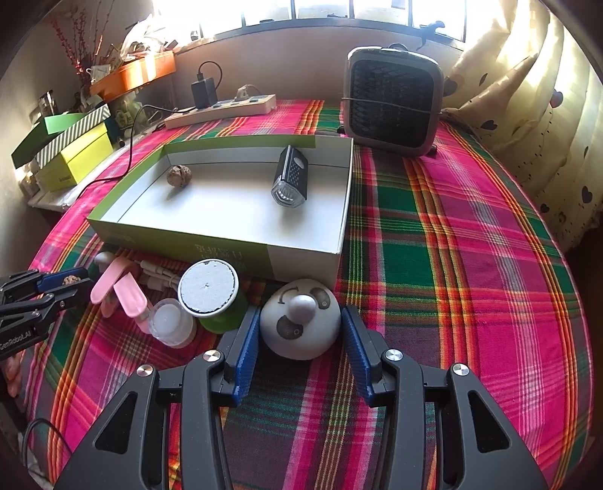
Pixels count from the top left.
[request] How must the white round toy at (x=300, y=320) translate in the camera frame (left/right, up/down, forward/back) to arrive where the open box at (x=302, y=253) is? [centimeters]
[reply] 0.1 cm to the right, then 3.1 cm up, then 1.5 cm forward.
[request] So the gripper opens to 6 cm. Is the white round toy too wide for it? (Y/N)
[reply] N.
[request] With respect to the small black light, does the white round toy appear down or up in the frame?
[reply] Down.
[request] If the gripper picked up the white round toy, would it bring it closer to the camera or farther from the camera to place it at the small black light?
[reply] Farther.
